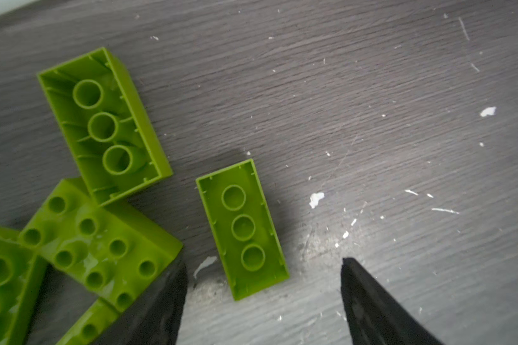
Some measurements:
fingertips to the left of the lime green brick at [100, 315]?
(A) No
(B) Yes
(A)
In this view, is the lime green lego at [231, 194] located to the left of the fingertips?
(A) Yes
(B) No
(A)
Select up or down. In the frame, which way is the lime green brick at [100, 315] from the lime green lego at [231, 194]?
(A) up
(B) down
(B)
